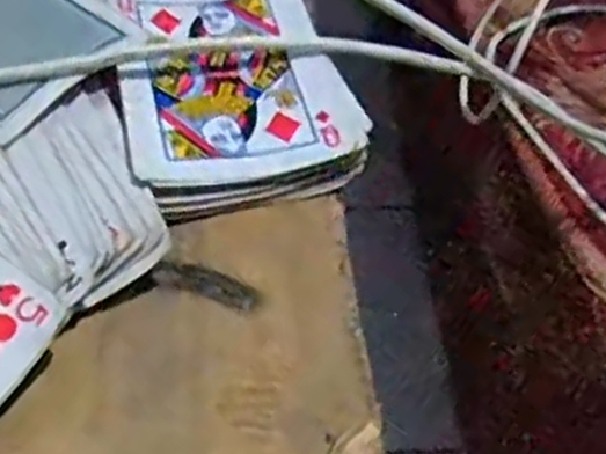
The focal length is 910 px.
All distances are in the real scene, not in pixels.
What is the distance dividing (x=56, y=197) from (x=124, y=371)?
51 mm

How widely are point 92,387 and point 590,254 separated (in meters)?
0.268

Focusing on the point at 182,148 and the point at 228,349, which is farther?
the point at 182,148

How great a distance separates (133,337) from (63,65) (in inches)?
3.28

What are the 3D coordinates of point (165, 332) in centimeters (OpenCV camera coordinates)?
(-3.4, 2.6, 22.5)

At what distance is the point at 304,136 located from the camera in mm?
257

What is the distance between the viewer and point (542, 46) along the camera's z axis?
52.8cm

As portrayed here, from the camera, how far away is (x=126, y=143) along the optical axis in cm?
25.0

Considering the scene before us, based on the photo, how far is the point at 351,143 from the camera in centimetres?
25.3

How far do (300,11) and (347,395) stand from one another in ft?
0.443

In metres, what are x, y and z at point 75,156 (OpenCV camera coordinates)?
(-0.062, -0.019, 0.246)

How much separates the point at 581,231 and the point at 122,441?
277mm

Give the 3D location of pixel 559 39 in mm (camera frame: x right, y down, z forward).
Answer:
(146, -107, 531)

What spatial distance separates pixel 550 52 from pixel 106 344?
0.377 metres

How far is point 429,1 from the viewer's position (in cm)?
56.1

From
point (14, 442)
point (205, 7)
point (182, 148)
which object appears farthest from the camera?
point (205, 7)

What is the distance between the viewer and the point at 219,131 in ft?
0.842

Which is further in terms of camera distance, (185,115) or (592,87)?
(592,87)

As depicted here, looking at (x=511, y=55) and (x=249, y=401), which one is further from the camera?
(x=511, y=55)

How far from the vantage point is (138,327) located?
226mm

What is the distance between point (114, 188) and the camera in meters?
0.239

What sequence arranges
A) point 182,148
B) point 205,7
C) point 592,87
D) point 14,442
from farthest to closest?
point 592,87
point 205,7
point 182,148
point 14,442

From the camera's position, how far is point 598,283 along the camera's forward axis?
0.403 m
